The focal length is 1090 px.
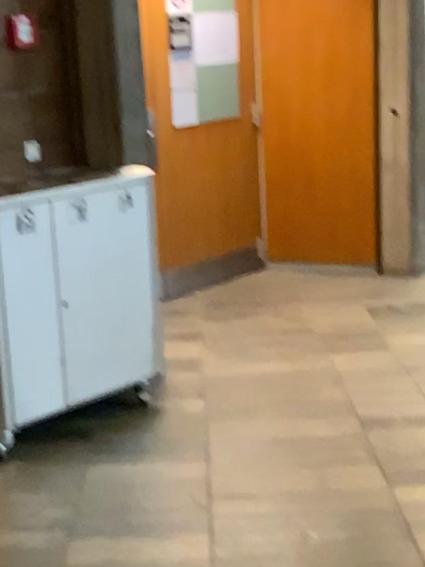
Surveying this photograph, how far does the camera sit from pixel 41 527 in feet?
11.5

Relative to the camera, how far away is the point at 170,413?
4553 mm

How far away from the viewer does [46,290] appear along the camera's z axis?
13.6 ft

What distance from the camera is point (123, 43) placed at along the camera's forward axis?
4.83 m

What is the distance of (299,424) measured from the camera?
4.37 metres

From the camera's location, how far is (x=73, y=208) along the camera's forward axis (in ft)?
13.8

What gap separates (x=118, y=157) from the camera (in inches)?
194
